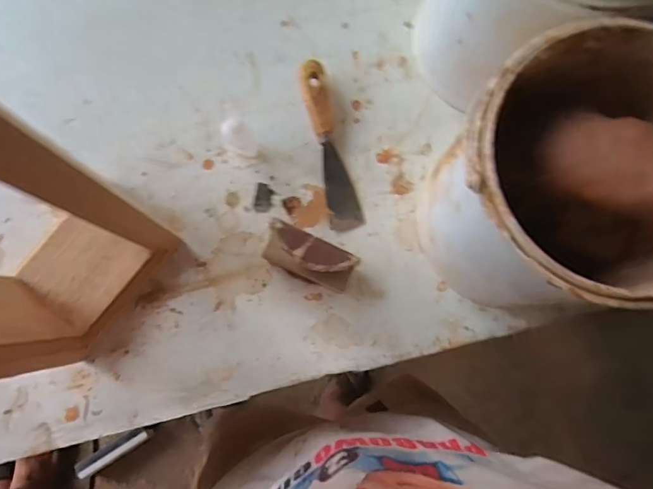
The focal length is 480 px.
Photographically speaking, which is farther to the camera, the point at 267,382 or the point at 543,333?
the point at 543,333

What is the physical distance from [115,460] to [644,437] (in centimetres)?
131.9

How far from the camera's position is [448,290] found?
47.7 cm

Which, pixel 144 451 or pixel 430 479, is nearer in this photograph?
pixel 430 479

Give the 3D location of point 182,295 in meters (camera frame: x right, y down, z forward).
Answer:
(-0.140, 0.049, 0.461)

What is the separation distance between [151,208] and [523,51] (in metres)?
0.35

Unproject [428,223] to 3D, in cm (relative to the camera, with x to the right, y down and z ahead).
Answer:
(10.0, -2.1, 47.7)

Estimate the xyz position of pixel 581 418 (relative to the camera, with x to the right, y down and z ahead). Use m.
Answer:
(0.668, 0.456, 1.285)

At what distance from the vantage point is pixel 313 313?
464mm

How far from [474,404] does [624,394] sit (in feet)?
1.21

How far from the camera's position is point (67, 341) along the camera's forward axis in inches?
15.69

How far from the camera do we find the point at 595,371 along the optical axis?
1.27 m

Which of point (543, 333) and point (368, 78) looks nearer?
point (368, 78)

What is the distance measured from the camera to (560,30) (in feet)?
1.02

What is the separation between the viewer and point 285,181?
0.48m

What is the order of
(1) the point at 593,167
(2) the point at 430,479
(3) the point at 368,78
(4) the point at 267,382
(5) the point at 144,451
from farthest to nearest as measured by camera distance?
(5) the point at 144,451
(3) the point at 368,78
(4) the point at 267,382
(2) the point at 430,479
(1) the point at 593,167

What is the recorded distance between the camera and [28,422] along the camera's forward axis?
0.44 metres

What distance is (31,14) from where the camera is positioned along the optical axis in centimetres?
50.0

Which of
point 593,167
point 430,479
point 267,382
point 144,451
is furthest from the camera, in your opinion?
point 144,451

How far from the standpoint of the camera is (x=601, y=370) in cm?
126.5

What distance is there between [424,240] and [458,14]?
0.20 metres

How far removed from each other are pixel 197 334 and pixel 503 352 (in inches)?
43.63

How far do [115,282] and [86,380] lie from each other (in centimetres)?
10.0
